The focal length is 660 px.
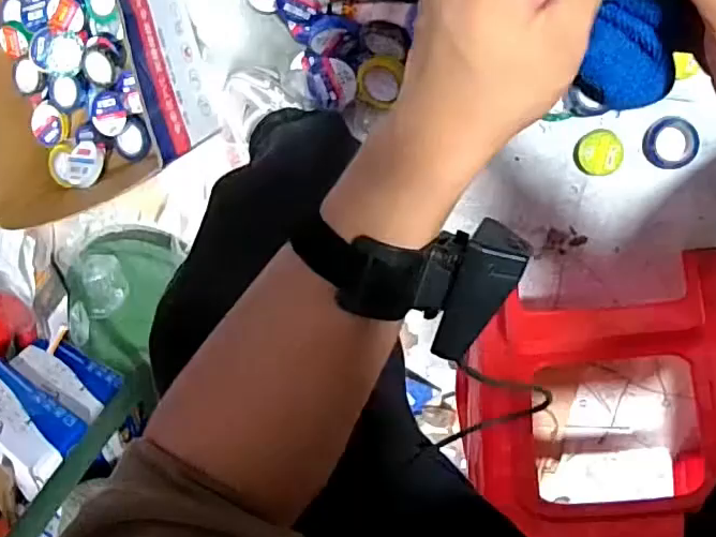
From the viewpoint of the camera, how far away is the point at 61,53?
907 millimetres

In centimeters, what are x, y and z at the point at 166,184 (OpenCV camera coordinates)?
(-32.0, -12.9, 105.8)

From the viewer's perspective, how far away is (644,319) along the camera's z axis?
0.89 meters

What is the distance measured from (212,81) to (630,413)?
2.730ft

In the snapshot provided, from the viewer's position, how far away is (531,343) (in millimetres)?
793

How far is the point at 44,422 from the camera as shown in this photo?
3.316ft

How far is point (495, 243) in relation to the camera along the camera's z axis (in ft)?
1.00

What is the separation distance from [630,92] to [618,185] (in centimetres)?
58.3

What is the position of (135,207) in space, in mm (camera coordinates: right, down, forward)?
(-384, -93, 1081)

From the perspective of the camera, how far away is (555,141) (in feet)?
2.67

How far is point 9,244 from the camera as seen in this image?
43.70 inches

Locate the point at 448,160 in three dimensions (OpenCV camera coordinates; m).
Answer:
(0.038, -0.045, 0.275)

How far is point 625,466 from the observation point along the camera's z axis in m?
1.07

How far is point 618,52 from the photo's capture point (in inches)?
10.74
